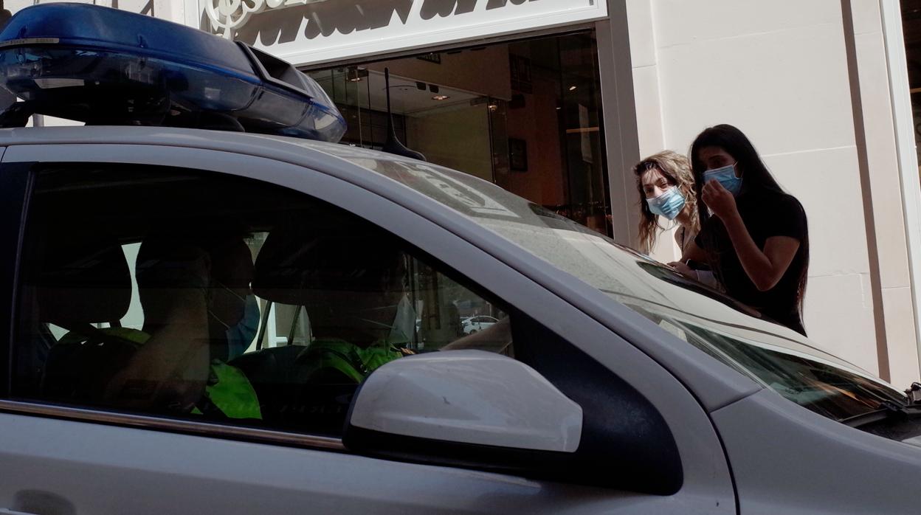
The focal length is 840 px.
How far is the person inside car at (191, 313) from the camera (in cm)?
159.9
